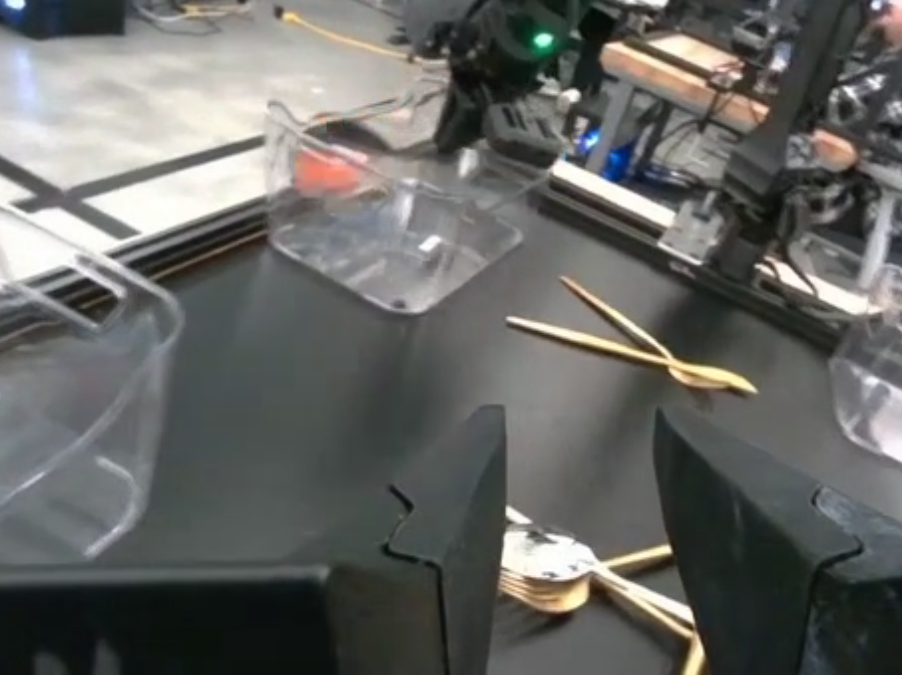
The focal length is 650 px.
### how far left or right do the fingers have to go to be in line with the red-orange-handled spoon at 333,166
That's 5.8 in to the left.

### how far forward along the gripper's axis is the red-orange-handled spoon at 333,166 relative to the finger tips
Around 14.5 in forward.

